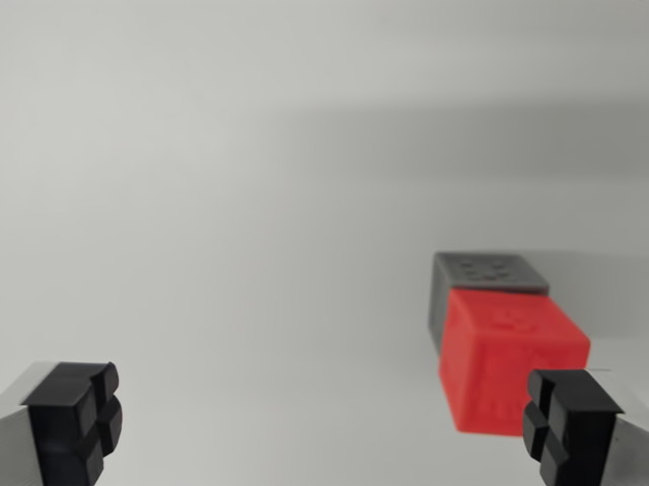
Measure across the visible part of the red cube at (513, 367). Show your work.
Real size: about 7.3 cm
Edge pixels: (508, 435), (519, 293)
Apparent size = sqrt((519 - 508)^2 + (435 - 293)^2) = 142 px
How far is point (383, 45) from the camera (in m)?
0.296
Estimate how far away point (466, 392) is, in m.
0.246
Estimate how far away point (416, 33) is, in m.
0.294
